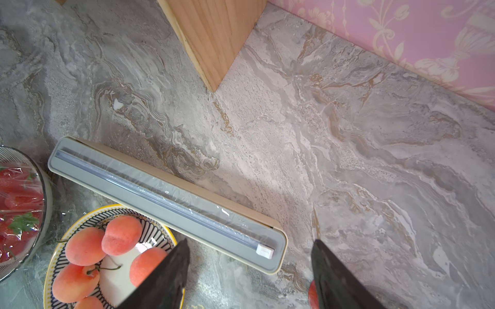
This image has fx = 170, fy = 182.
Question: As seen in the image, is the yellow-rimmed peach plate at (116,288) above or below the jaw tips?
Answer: The yellow-rimmed peach plate at (116,288) appears below the jaw tips in the image.

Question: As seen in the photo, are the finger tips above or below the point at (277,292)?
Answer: In the photo, the finger tips are above the point at (277,292).

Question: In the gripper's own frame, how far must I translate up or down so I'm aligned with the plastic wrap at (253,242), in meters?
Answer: The up/down offset of the plastic wrap at (253,242) from the tool axis, in gripper coordinates, is 0.107 m down.

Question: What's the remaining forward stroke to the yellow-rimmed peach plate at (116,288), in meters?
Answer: 0.092 m forward.

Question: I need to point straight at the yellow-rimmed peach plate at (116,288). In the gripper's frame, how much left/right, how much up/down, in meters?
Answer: It's 0.211 m to the left and 0.217 m down in the gripper's frame.

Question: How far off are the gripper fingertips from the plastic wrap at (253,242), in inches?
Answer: I'd put it at 5.4 in.

